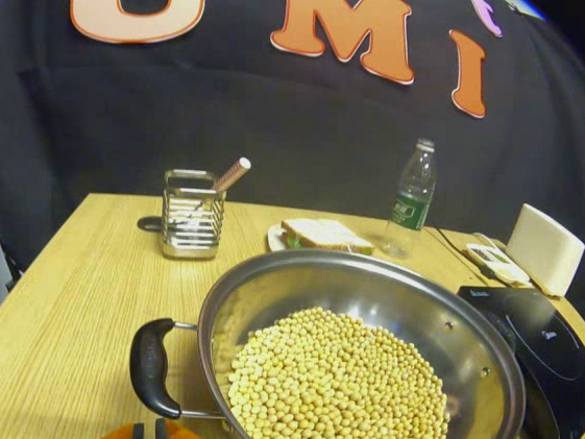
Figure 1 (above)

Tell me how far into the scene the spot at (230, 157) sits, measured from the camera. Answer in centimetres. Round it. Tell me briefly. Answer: The camera is 71 cm from the spot at (230, 157).
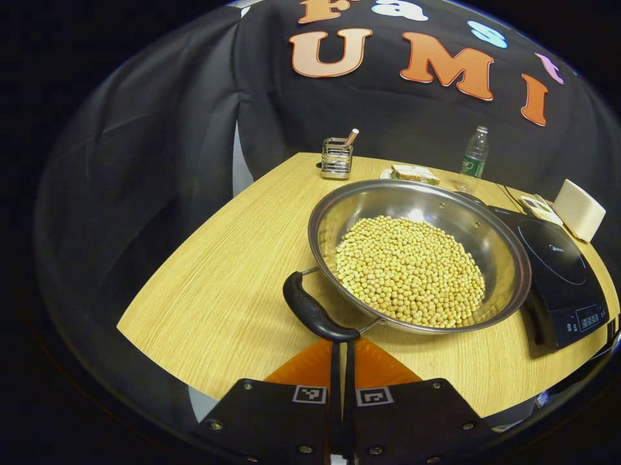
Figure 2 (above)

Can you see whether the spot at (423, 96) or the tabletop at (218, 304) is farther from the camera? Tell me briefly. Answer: I'd go with the spot at (423, 96).
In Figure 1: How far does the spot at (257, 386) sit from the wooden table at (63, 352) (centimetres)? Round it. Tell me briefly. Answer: It comes to 15 cm.
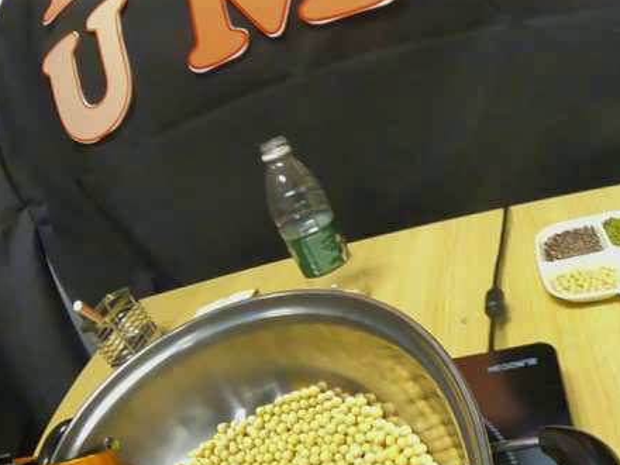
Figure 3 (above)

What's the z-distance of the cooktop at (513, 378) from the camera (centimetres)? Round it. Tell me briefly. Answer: It's about 24 cm away.
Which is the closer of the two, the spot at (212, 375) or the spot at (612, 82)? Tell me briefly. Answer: That's the spot at (212, 375).
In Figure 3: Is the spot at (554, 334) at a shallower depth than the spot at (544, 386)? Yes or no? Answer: No.
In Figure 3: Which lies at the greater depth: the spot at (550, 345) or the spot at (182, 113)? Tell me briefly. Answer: I think the spot at (182, 113).
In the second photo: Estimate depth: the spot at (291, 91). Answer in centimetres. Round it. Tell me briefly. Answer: I'd say 64 cm.
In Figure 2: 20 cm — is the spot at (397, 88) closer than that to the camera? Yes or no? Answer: No.
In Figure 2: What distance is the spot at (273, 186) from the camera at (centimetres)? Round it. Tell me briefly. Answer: The spot at (273, 186) sits about 47 cm away.
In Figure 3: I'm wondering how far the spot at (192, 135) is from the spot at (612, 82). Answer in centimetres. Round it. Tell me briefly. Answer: I'd say 69 cm.
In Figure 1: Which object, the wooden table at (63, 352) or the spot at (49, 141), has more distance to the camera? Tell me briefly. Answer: That would be the spot at (49, 141).
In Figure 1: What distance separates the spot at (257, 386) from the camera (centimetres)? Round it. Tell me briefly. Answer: The camera is 22 cm from the spot at (257, 386).
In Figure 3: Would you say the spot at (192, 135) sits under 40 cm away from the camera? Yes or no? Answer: No.
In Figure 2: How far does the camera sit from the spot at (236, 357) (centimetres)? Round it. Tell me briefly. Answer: About 16 cm.
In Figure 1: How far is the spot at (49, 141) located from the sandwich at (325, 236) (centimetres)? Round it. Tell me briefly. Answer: Close to 62 cm.
